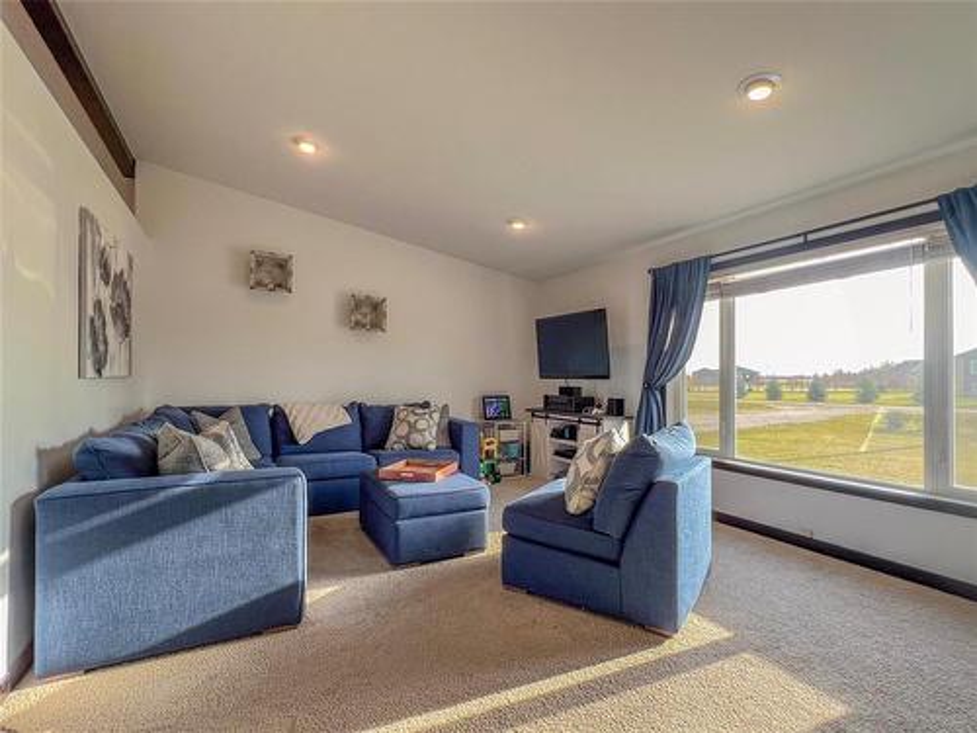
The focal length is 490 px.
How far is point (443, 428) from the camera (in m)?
4.48
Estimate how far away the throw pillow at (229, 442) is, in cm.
273.2
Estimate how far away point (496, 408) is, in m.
5.51
